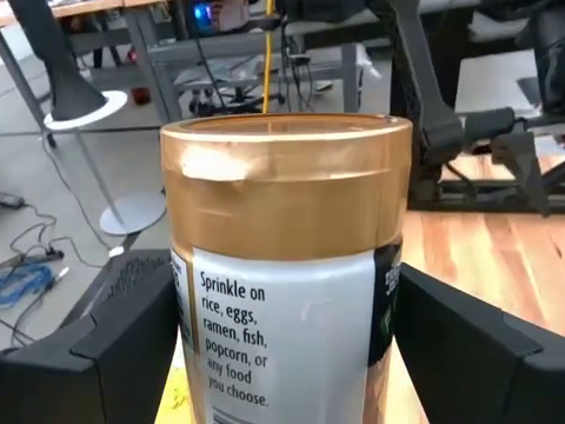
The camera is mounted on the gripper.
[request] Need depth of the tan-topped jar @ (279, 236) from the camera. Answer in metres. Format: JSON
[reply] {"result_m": 0.07}
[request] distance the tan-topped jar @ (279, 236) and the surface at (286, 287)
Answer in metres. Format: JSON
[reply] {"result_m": 0.01}
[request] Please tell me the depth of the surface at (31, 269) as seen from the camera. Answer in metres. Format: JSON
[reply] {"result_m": 1.90}
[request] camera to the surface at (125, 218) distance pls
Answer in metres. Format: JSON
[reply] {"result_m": 2.16}
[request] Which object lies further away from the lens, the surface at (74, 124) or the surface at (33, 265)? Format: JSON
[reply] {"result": "surface at (33, 265)"}
